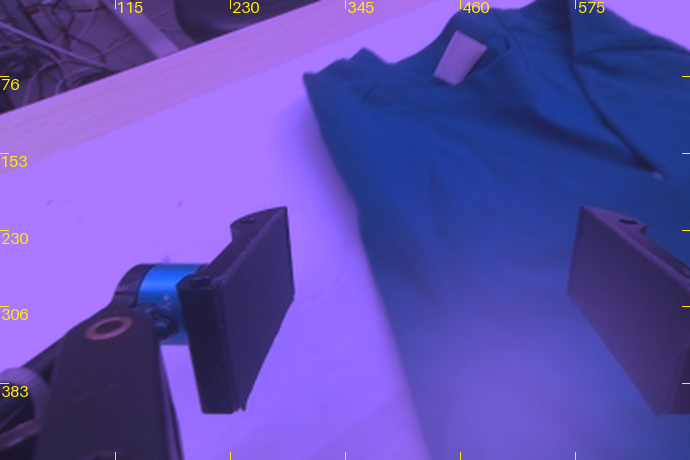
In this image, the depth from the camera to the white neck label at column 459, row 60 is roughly 239 mm.
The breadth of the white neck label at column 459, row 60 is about 19 mm.
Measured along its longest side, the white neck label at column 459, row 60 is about 28 mm.
